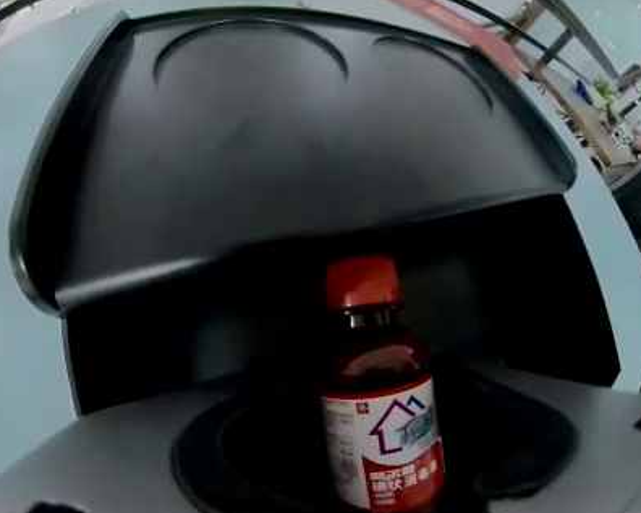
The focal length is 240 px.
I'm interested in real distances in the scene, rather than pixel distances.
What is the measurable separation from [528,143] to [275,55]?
150 millimetres

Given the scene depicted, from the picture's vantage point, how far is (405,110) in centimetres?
9.4

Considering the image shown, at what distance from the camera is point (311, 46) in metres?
0.102

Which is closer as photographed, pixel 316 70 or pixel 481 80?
pixel 316 70

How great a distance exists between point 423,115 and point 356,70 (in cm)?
4.0

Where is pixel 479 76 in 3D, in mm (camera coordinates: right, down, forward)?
(108, -131, 124)

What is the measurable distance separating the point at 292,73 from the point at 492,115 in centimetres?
11.5

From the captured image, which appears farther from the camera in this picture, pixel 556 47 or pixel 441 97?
pixel 556 47

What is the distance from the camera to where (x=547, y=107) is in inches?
12.56

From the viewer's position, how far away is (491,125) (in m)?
0.103

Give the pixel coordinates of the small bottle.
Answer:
(377, 411)

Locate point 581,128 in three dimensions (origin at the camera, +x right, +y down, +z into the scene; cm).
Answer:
(82.6, -42.7, 44.7)

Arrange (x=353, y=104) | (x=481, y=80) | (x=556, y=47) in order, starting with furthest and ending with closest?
(x=556, y=47), (x=481, y=80), (x=353, y=104)

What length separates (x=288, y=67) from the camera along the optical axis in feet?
0.307

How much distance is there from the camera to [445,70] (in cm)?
11.6

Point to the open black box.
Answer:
(300, 146)

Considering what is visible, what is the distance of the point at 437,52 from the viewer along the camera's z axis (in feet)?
0.406

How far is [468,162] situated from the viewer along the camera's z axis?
3.46 inches
